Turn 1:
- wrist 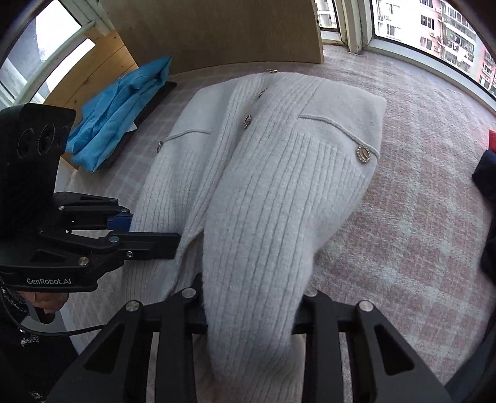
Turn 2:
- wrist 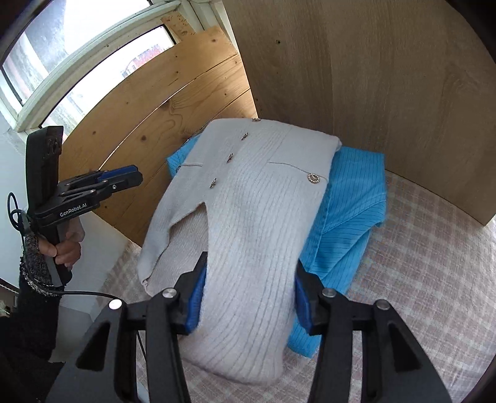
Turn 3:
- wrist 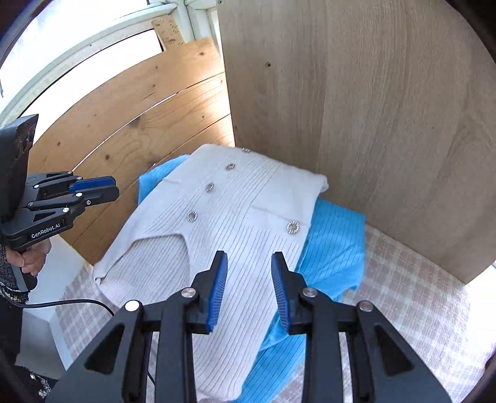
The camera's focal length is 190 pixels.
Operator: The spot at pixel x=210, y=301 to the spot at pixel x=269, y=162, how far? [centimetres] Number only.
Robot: 18.3
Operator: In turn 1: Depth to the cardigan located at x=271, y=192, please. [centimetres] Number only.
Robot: 9.0
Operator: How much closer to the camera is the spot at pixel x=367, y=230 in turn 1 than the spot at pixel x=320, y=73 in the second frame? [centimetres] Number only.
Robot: 7.7
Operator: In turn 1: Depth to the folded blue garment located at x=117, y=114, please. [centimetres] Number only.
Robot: 25.5
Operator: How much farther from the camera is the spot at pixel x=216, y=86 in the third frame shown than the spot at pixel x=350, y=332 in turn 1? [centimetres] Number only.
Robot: 25.7
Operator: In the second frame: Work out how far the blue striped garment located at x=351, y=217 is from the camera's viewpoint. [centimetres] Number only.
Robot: 17.0
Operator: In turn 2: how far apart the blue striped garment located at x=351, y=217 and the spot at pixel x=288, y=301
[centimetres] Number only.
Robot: 11.8
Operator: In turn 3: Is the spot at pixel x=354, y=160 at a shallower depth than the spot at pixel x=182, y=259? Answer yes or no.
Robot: No
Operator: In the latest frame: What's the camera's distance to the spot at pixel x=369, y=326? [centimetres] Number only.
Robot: 4.8
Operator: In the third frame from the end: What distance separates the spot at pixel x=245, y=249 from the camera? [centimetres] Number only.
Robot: 8.3
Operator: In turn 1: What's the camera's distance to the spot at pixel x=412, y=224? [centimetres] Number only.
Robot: 10.3
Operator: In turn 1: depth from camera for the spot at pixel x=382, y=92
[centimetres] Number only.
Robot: 16.2
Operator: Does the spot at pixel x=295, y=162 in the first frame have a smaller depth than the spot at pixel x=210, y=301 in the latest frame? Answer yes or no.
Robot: No
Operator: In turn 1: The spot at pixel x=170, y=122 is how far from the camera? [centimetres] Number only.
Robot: 26.7
